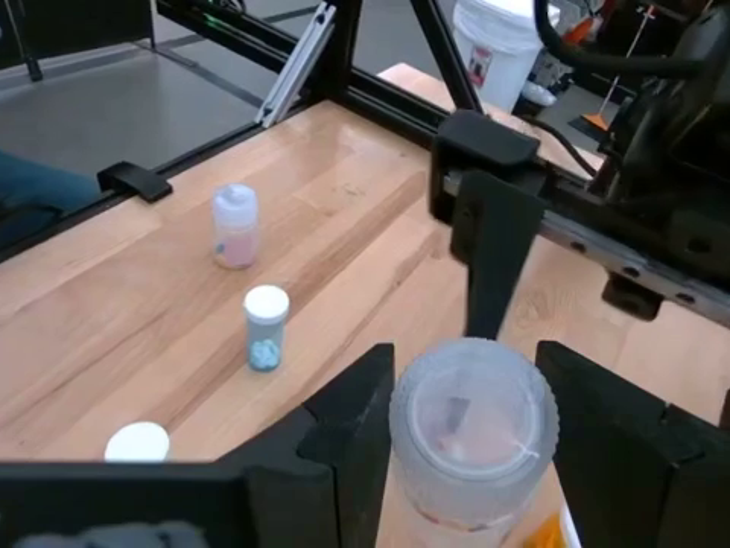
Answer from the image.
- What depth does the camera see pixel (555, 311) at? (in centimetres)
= 42.8
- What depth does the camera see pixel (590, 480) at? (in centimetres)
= 7.5
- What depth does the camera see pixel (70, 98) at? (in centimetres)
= 203.7
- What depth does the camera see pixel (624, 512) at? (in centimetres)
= 6.5
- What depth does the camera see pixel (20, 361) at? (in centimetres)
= 32.0
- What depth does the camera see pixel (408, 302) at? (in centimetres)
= 40.6
